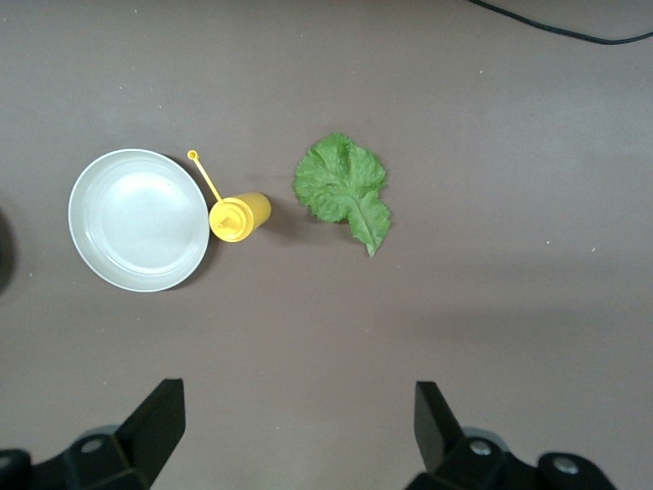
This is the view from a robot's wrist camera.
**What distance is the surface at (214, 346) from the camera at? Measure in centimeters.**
59.3 cm

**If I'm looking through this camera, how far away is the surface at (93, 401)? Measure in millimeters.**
616 mm

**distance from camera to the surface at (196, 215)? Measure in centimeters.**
54.7 cm

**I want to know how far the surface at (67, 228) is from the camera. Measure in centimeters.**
56.9 cm

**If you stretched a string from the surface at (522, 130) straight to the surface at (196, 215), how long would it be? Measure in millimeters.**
458 mm

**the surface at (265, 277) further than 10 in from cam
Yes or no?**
Yes

